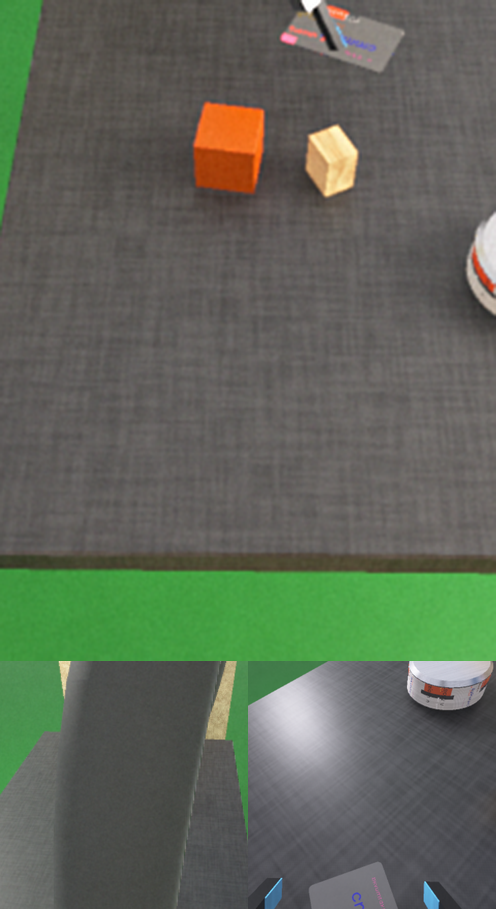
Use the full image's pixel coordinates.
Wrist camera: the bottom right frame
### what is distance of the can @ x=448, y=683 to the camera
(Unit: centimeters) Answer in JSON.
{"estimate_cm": 21.3}

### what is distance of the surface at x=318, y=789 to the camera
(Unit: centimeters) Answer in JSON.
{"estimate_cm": 19.6}

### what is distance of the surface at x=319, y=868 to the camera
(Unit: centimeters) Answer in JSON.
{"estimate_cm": 15.8}

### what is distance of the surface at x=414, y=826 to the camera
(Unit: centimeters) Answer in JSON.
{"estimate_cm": 17.2}

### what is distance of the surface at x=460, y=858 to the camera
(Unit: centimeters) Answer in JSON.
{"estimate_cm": 15.7}

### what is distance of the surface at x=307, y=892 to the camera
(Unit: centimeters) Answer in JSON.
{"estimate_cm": 15.0}

